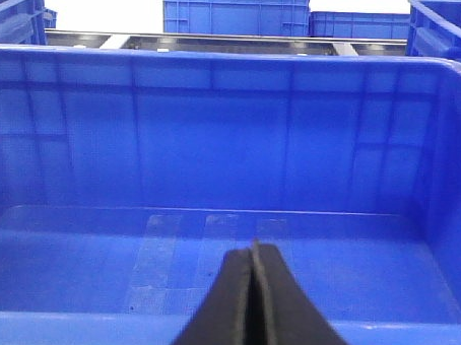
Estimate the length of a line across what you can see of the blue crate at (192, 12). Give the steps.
Physical size ≈ 43.2 cm
Edges: (164, 11), (309, 16)
Apparent size = √((309 - 164)² + (16 - 11)²) = 145 px
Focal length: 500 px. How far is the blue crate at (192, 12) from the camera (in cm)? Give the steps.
Distance from the camera = focal length · physical size / apparent size = 500 · 43.2 / 145 = 149.0 cm
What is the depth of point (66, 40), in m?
1.093
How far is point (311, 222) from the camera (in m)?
0.493
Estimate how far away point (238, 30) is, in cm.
149.3
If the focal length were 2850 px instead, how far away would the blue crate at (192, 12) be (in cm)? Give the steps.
Distance from the camera = focal length · physical size / apparent size = 2850 · 43.2 / 145 = 849.1 cm
